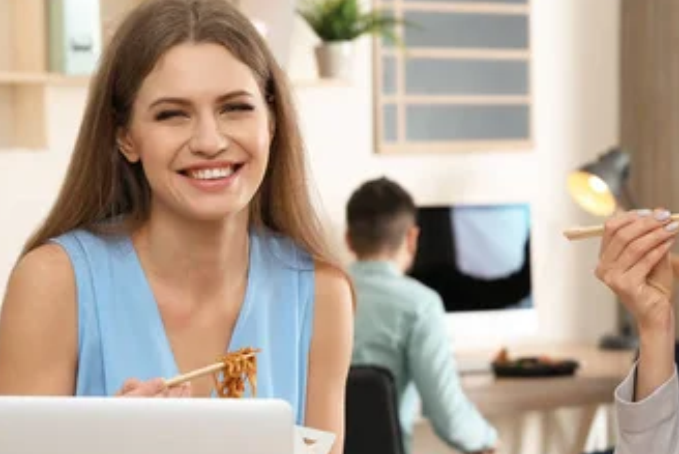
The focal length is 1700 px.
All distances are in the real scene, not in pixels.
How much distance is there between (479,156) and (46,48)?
1399 millimetres

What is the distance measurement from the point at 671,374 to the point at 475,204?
2685 millimetres

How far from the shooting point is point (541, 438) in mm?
4852

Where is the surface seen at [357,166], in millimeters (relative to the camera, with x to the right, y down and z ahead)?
(48, -162, 4598)

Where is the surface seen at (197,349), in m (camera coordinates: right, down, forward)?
(-0.18, 0.16, 2.21)

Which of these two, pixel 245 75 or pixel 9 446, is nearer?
pixel 9 446

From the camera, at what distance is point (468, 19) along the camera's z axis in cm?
481

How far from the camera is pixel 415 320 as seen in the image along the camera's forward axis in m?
3.71

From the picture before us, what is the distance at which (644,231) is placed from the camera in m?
1.98

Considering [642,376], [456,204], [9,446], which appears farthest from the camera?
[456,204]

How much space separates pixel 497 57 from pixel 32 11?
1449 mm

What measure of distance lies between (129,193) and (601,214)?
2.40 metres

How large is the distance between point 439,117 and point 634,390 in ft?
9.19

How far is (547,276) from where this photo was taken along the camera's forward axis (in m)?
4.97

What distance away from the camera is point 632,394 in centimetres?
201

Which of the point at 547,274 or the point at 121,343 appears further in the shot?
the point at 547,274

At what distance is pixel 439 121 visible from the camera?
188 inches

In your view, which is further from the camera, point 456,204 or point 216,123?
point 456,204

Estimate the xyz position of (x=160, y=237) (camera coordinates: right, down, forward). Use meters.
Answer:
(-0.23, 0.01, 2.24)

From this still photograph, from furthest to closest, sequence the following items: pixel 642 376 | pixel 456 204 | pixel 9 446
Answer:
pixel 456 204
pixel 642 376
pixel 9 446

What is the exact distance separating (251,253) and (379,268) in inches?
60.6

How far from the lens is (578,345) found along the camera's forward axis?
4.92 metres

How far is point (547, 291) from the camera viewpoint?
4975mm
